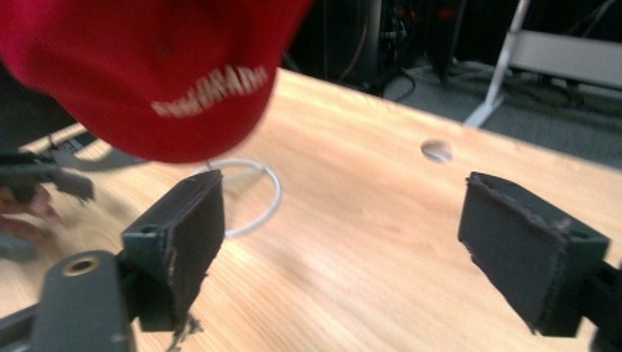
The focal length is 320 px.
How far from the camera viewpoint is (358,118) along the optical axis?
0.537 meters

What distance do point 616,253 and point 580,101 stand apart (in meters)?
1.756

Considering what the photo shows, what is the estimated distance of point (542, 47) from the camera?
4.472 ft

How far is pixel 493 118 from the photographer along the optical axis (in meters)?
1.581

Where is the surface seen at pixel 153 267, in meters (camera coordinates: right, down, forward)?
(-0.030, 0.018, 0.060)

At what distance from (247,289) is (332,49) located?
5.226 feet

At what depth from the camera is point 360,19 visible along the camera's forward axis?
62.14 inches

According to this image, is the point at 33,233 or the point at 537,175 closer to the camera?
the point at 33,233

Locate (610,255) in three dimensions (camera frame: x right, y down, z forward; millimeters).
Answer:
(298, 80, 315)

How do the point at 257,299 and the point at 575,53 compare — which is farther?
the point at 575,53

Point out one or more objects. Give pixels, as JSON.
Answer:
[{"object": "cap", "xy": [150, 69]}]

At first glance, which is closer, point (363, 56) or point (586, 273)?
point (586, 273)

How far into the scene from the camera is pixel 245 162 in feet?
1.497

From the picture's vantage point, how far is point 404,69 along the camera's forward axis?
6.666 feet

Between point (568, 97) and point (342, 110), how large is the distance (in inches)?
68.75

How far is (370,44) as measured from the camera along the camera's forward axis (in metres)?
1.651

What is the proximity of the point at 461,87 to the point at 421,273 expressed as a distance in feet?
5.928

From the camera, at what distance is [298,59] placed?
5.815ft
